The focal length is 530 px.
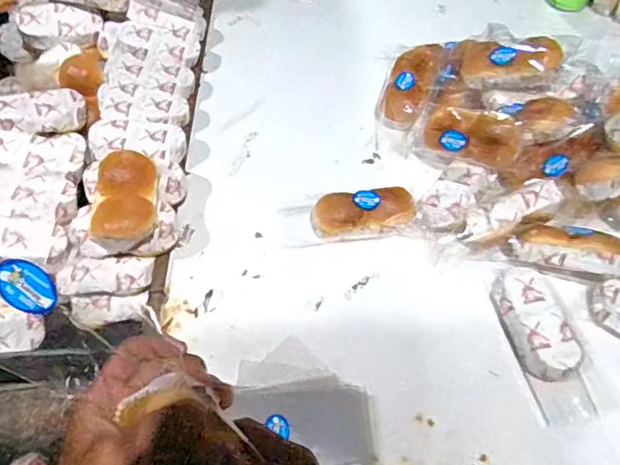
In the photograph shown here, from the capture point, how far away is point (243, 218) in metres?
0.79

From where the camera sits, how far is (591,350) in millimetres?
717

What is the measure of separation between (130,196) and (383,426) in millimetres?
424

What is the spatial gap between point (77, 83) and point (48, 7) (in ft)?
0.49

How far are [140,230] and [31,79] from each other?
0.43m

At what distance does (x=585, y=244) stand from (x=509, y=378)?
0.673 ft

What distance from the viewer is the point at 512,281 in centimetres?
72.5

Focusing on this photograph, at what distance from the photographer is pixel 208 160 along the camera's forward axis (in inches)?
32.80

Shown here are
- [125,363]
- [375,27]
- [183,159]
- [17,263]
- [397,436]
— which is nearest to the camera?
[17,263]

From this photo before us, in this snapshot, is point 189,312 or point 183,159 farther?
point 183,159

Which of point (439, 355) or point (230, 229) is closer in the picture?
point (439, 355)

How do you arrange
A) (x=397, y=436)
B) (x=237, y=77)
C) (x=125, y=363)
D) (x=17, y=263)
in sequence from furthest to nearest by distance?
(x=237, y=77) > (x=397, y=436) > (x=125, y=363) > (x=17, y=263)

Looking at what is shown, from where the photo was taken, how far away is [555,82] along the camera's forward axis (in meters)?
0.80

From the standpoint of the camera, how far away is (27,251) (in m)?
0.66

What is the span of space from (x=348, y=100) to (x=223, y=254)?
37.6 centimetres

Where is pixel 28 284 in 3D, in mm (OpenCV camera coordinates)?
(-168, 31, 311)

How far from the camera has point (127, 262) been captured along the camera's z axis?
0.71m

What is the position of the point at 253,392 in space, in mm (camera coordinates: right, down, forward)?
(-68, 191, 635)

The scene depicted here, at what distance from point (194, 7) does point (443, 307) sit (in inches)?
27.94

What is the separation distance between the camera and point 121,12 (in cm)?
89.6

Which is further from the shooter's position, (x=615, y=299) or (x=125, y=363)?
(x=615, y=299)

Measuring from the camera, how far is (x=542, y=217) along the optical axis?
2.417ft

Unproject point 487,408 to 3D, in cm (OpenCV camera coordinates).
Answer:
(21.6, 21.5, 65.9)
